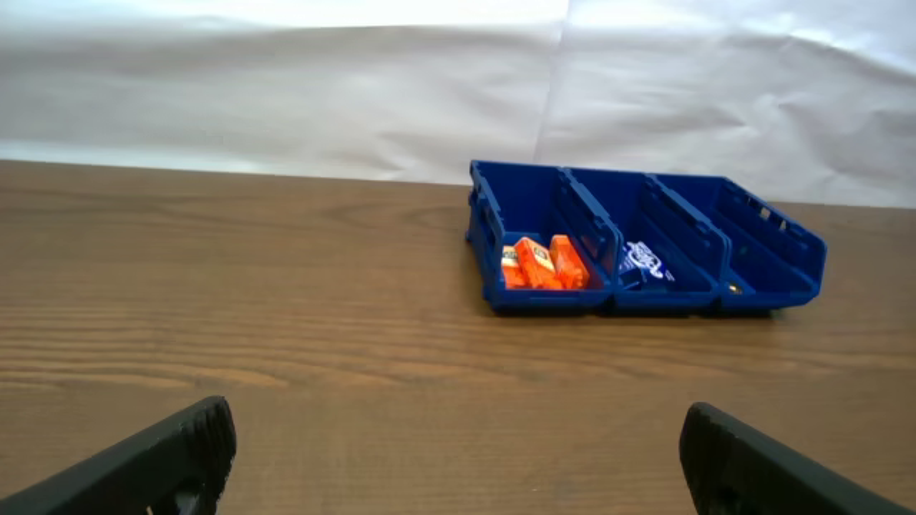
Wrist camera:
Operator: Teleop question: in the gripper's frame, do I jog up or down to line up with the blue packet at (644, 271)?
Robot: Down
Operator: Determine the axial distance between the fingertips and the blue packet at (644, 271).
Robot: 31 centimeters
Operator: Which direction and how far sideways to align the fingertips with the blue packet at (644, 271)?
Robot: Right: 17 centimeters
